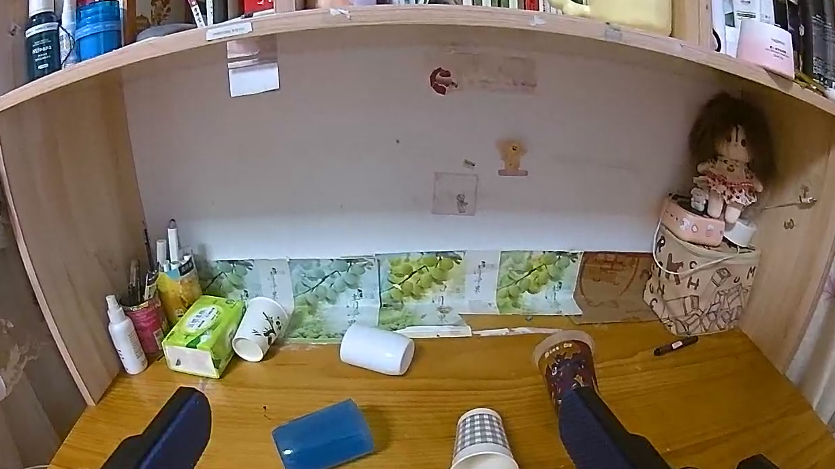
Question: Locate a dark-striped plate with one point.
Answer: I don't see the dark-striped plate anywhere in the frame.

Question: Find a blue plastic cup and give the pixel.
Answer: [322, 439]

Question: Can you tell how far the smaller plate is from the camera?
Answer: The camera can't see the smaller plate from here.

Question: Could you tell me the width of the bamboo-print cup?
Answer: Close to 6.4 centimetres.

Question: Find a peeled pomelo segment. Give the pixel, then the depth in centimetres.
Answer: This photo doesn't show any peeled pomelo segment.

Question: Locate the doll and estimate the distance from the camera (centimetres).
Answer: [727, 186], 51.3 centimetres

